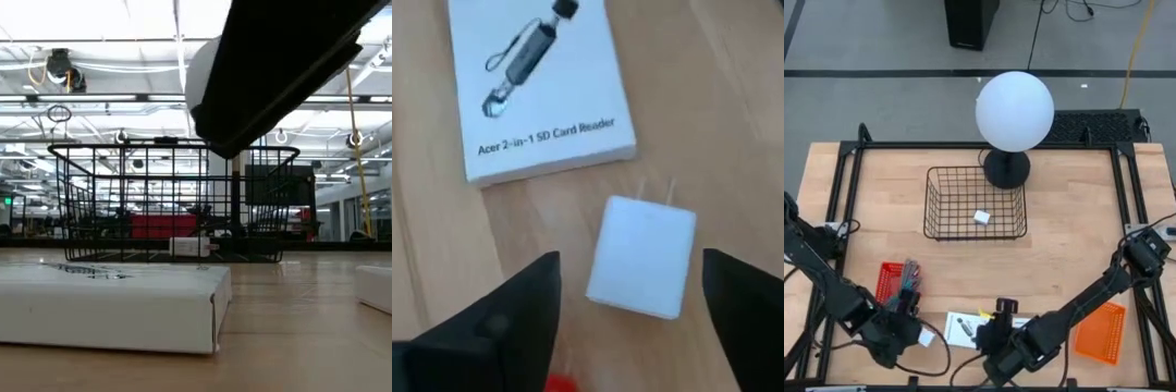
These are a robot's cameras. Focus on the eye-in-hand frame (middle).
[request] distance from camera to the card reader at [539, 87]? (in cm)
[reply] Approximately 17.4 cm
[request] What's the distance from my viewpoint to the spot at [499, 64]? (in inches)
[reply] Approximately 7.1 in
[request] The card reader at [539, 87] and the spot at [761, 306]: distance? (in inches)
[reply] Approximately 5.5 in
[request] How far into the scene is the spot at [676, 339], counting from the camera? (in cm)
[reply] Approximately 15.5 cm
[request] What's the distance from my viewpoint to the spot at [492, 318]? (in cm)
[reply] Approximately 6.5 cm
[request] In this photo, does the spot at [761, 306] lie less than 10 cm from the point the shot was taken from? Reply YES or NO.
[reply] YES
